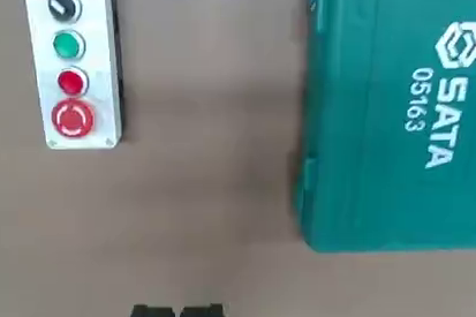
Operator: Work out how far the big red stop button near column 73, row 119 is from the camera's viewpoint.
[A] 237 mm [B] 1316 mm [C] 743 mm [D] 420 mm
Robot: D
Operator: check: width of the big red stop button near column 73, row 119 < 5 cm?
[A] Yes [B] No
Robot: A
